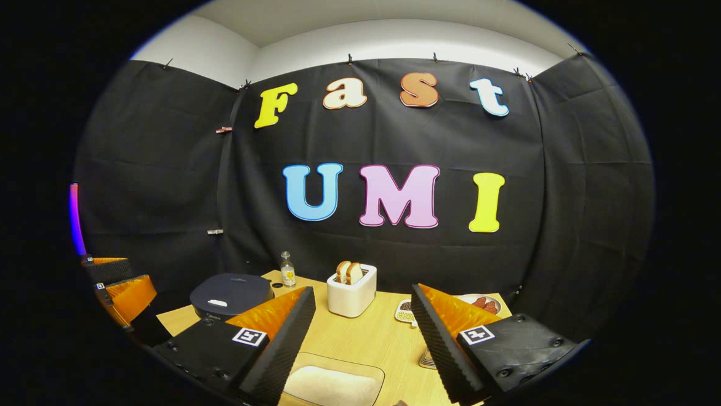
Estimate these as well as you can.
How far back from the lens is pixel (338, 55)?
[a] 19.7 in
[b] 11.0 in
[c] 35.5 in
c
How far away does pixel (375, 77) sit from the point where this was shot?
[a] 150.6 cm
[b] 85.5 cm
b
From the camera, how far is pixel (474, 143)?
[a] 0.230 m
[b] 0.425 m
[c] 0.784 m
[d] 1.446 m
c
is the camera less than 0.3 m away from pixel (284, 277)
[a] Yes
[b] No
b
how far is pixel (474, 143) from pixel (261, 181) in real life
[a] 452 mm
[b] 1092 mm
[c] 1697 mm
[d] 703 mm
b
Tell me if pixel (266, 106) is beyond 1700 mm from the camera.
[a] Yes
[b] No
b
